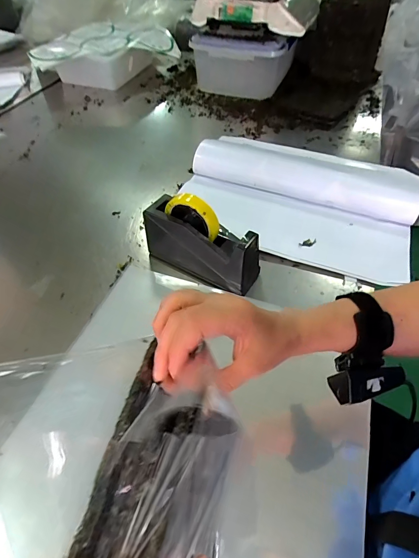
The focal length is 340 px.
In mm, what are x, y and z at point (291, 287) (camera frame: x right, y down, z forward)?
(141, 15, 581)

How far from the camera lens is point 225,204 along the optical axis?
27.69 inches

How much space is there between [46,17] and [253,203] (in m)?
1.424

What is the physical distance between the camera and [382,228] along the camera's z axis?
0.659 meters

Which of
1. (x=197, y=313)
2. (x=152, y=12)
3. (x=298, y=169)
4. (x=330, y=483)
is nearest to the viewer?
(x=197, y=313)

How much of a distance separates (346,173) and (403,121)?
0.892 metres

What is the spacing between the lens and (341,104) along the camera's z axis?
100.7 centimetres

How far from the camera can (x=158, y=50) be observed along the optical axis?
1201 mm

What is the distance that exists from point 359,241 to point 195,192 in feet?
1.147

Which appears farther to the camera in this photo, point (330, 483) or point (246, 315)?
point (330, 483)

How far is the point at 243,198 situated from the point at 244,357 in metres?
0.514

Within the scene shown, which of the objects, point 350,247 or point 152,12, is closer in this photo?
point 350,247

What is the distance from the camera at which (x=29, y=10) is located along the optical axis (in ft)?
4.719

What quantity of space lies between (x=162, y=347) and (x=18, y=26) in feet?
6.319

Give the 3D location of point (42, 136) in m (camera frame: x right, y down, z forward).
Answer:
(-0.455, -0.390, 0.924)

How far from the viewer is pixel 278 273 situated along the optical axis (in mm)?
601

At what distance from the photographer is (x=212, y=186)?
751 millimetres

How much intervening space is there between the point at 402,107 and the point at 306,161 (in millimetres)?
877

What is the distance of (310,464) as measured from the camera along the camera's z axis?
0.544 meters

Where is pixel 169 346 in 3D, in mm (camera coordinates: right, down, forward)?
(-31, 52, 258)

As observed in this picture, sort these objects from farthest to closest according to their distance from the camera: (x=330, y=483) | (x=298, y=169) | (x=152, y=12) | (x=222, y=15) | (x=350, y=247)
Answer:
(x=152, y=12)
(x=222, y=15)
(x=298, y=169)
(x=350, y=247)
(x=330, y=483)

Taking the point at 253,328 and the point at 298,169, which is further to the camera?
the point at 298,169

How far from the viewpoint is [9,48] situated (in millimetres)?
1404
